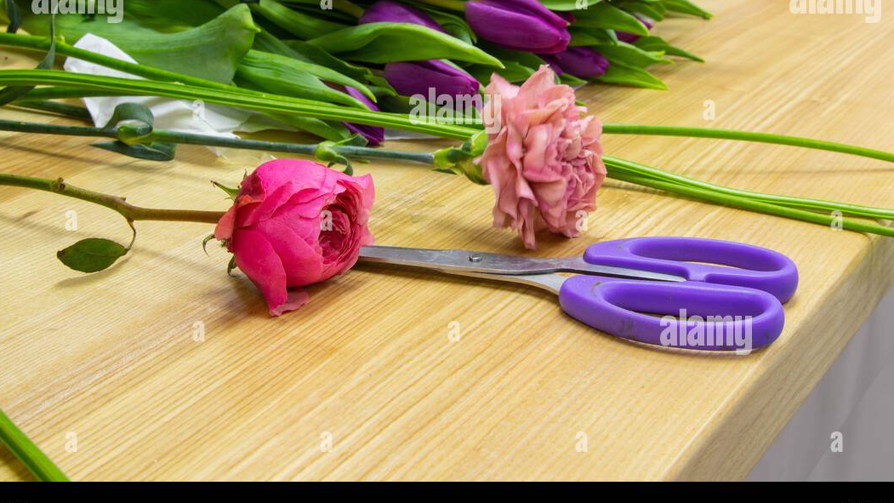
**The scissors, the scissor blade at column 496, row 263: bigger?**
the scissors

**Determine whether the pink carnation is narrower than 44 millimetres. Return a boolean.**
false

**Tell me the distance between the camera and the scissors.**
717 millimetres

